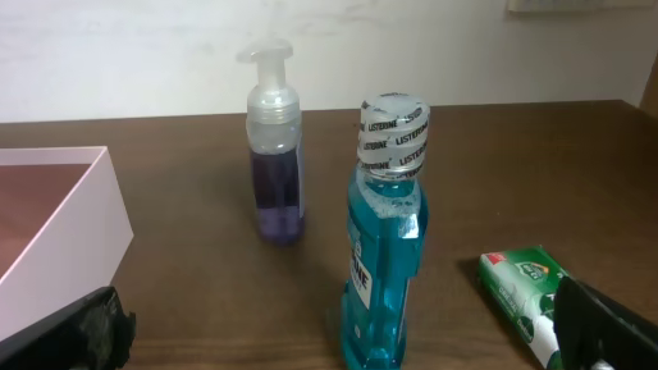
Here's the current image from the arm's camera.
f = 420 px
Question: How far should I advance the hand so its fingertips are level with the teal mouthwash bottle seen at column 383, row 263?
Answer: 8.6 centimetres from the fingertips.

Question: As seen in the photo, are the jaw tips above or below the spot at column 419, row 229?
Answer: The jaw tips appear below the spot at column 419, row 229 in the photo.

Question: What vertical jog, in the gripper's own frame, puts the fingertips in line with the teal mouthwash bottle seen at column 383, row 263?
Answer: In the gripper's own frame, the vertical correction needed to align with the teal mouthwash bottle seen at column 383, row 263 is 5.6 centimetres down.

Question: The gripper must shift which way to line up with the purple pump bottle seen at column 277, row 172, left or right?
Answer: Should be left.

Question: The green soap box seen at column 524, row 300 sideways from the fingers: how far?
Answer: 13.5 centimetres right to line up with the green soap box seen at column 524, row 300.

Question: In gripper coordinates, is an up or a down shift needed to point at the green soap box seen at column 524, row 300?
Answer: In the gripper frame, the vertical direction toward the green soap box seen at column 524, row 300 is down.

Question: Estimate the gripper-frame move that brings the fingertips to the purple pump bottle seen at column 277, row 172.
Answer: Using the gripper's own axes, the move from the fingertips to the purple pump bottle seen at column 277, row 172 is 3.7 centimetres left, 7.9 centimetres down and 22.8 centimetres forward.

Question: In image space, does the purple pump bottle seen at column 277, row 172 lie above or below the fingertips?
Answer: The purple pump bottle seen at column 277, row 172 appears above the fingertips in the image.

